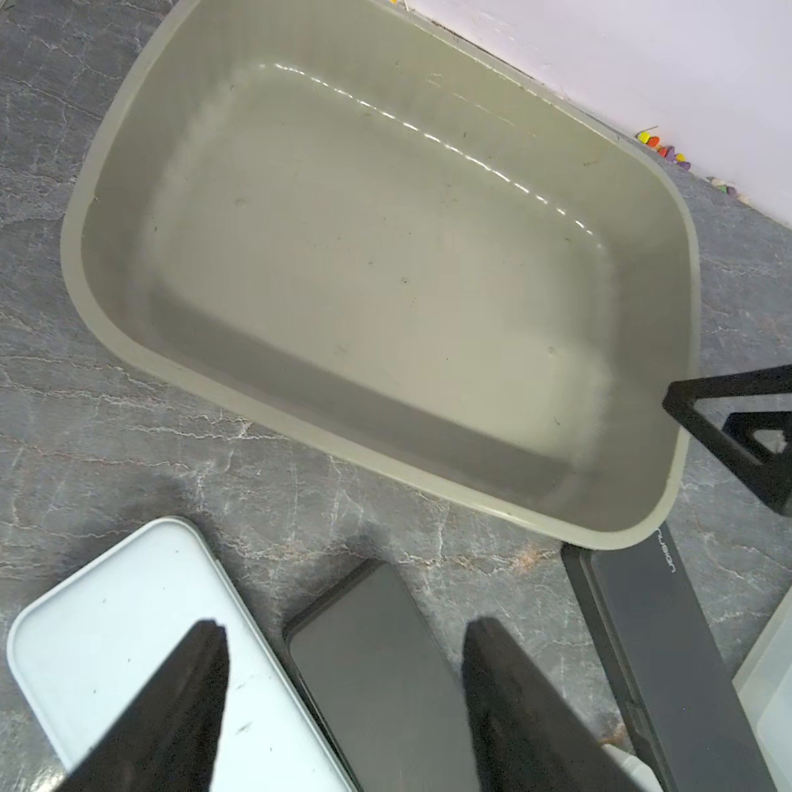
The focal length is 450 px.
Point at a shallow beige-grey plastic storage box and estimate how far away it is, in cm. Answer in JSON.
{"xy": [362, 237], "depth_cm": 30.8}
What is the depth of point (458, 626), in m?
0.27
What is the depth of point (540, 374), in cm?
32.0
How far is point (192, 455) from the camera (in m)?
0.25
